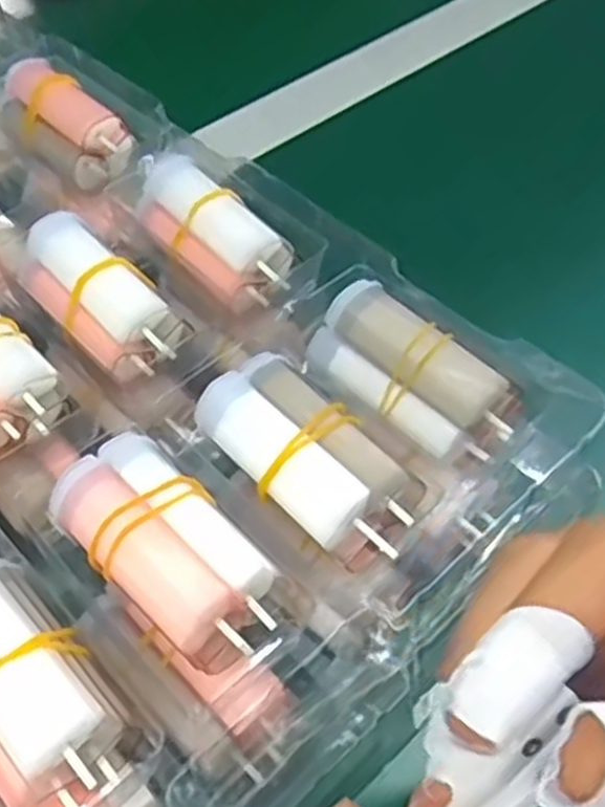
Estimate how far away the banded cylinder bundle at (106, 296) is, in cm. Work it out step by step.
Edge pixels: (36, 221), (171, 359)
Actual size ≈ 6.9 cm
Apparent size = √((171 - 36)² + (359 - 221)²) = 193 px
Focal length ≈ 830 px
Distance = focal length × actual size / apparent size = 830 × 6.9 / 193 = 29.7 cm
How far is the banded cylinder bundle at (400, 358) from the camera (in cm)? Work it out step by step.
Edge pixels: (328, 307), (509, 440)
Actual size ≈ 7.3 cm
Apparent size = √((509 - 328)² + (440 - 307)²) = 225 px
Distance = focal length × actual size / apparent size = 830 × 7.3 / 225 = 26.9 cm
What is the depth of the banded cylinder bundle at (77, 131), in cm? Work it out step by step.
Edge pixels: (6, 73), (120, 172)
Actual size ≈ 6.5 cm
Apparent size = √((120 - 6)² + (172 - 73)²) = 151 px
Distance = focal length × actual size / apparent size = 830 × 6.5 / 151 = 35.7 cm
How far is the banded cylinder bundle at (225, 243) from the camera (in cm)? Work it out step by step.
Edge pixels: (153, 163), (285, 284)
Actual size ≈ 6.7 cm
Apparent size = √((285 - 153)² + (284 - 163)²) = 179 px
Distance = focal length × actual size / apparent size = 830 × 6.7 / 179 = 31.1 cm
